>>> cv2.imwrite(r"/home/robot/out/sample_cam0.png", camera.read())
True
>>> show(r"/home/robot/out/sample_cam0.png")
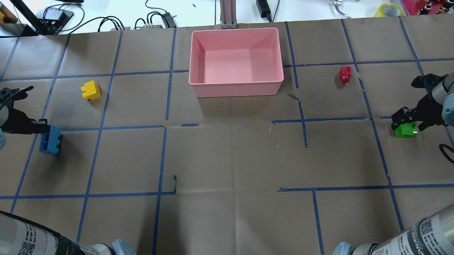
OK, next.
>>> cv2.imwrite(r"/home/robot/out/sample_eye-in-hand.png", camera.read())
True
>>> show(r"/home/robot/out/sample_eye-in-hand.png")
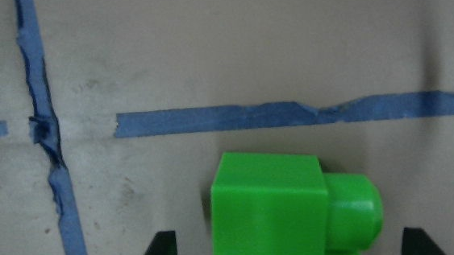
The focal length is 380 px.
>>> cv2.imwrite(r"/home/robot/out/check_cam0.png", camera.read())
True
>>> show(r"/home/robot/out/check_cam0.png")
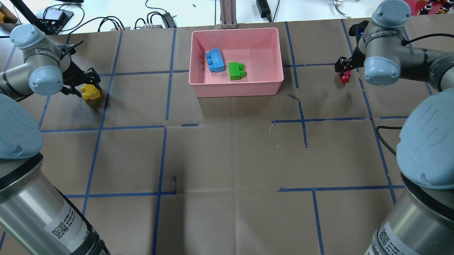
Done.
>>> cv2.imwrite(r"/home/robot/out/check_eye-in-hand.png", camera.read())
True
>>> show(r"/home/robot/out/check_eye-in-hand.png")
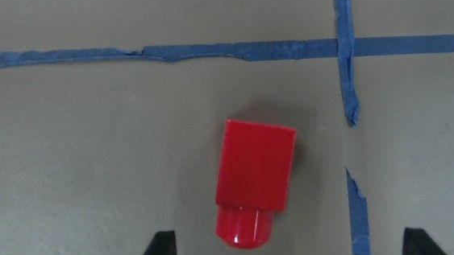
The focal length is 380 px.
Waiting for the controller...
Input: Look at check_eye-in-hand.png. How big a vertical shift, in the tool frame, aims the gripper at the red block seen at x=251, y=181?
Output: It's 0.024m up.
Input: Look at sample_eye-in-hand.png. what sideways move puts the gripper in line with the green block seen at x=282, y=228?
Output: Something like 0.004m left.
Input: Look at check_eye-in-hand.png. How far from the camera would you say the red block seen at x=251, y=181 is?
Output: 0.162m, roughly.
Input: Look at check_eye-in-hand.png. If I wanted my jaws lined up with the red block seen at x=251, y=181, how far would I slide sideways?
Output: About 0.015m left.
